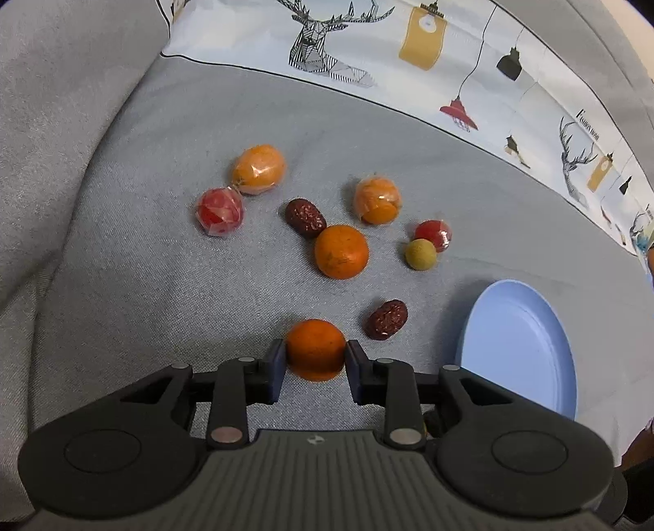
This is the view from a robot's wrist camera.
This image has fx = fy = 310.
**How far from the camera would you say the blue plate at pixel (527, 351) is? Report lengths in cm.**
24.9

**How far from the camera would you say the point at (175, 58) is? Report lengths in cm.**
26.1

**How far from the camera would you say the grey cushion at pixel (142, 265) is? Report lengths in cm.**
17.2

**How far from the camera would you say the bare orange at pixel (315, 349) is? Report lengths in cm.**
14.1

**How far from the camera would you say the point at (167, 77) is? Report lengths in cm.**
24.5

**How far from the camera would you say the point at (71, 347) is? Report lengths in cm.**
13.5

